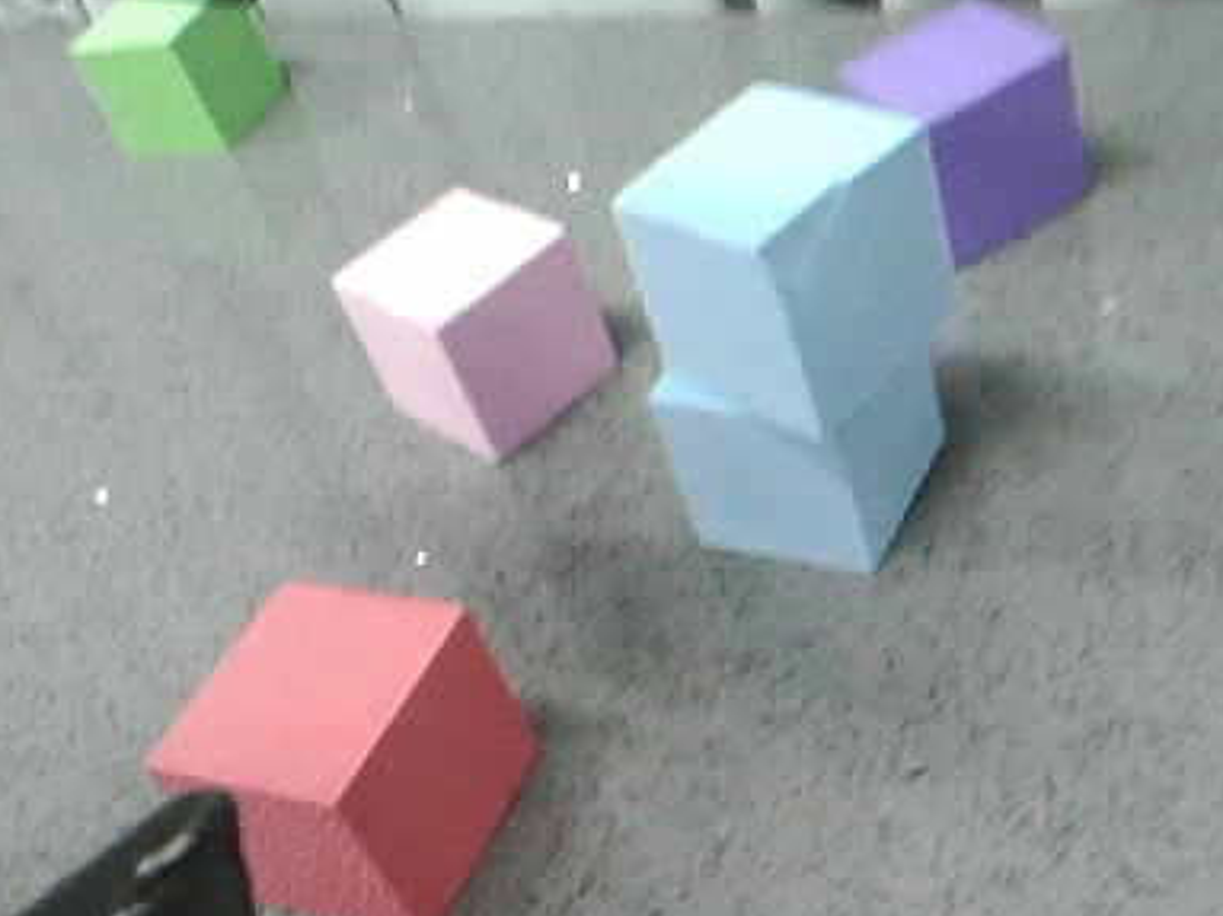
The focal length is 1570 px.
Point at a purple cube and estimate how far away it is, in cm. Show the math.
Location: (978, 71)
Edge pixels: (930, 21), (1045, 220)
Size in the image = √((1045 − 930)² + (220 − 21)²) = 230 px
Actual size ≈ 8.2 cm
Depth = focal length × actual size / size in the image = 1570 × 8.2 / 230 = 56.0 cm
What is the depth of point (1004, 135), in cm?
53.7
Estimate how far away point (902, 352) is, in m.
0.43
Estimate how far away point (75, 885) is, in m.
0.10
